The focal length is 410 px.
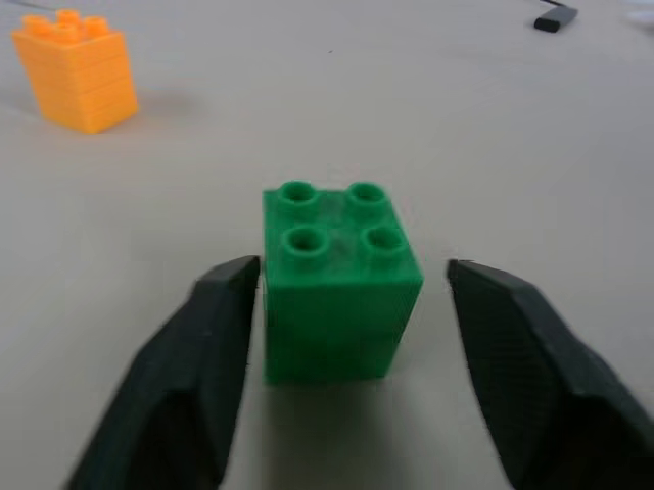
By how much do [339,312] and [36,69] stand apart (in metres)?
0.181

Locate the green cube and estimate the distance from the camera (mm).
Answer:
[340, 281], 82 mm

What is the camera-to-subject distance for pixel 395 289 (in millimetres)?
85

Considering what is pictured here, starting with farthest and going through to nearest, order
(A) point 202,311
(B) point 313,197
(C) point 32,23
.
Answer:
1. (C) point 32,23
2. (B) point 313,197
3. (A) point 202,311

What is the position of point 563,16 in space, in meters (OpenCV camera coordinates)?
(0.225, -0.220, 0.379)

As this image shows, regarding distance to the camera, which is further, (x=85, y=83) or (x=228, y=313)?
(x=85, y=83)

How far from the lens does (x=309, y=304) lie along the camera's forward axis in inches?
3.37

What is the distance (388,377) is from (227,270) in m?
0.054

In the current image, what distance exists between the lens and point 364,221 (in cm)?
9.8

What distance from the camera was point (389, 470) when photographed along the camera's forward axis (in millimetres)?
91

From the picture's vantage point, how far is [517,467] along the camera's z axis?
0.229 feet

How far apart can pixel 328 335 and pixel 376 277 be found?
0.064 feet

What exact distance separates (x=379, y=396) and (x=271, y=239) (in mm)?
50

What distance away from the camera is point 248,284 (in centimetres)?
9.0

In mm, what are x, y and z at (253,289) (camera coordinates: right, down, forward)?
(-17, 10, 94)

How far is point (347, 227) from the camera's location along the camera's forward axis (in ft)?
0.315

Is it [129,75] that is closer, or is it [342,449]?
[342,449]

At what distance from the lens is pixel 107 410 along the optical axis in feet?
0.204
